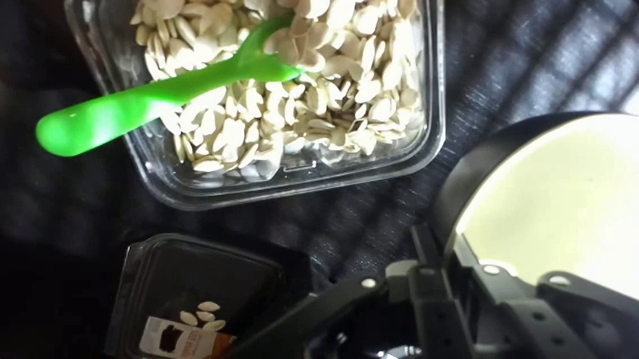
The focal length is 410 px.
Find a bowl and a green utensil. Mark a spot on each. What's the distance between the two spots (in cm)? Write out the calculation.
Bowl: at (576, 191), depth: about 17.9 cm
Green utensil: at (124, 113), depth: about 21.2 cm
Offset across the image: about 21.8 cm
Depth offset = 21.2 - 17.9 = 3.3 cm
Total distance = sqrt(offset across the image^2 + depth offset^2) = sqrt(21.8^2 + 3.3^2) = 22.0 cm
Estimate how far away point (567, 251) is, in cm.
19.7
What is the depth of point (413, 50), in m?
0.234
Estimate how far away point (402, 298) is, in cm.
12.3
